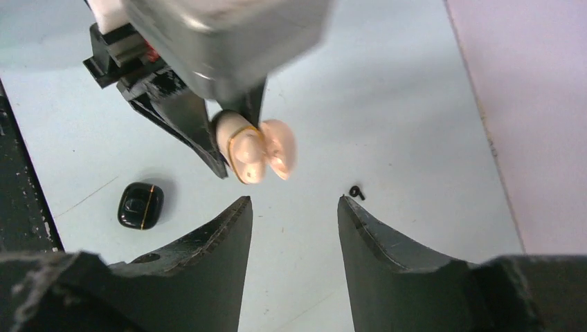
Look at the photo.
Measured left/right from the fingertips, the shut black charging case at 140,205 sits one hundred seventy-four millimetres to the left.
